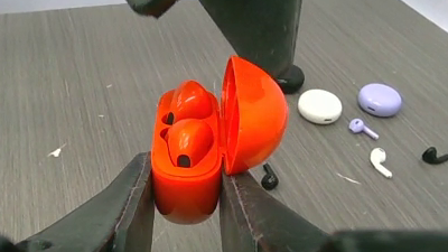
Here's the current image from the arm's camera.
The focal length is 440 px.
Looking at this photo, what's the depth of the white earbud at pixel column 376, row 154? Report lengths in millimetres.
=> About 453 millimetres.
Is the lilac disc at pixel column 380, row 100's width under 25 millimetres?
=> No
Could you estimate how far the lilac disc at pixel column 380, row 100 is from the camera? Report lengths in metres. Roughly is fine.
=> Roughly 0.51 metres.
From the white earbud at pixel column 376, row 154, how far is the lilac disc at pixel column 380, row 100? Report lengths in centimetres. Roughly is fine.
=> Estimated: 8 centimetres.
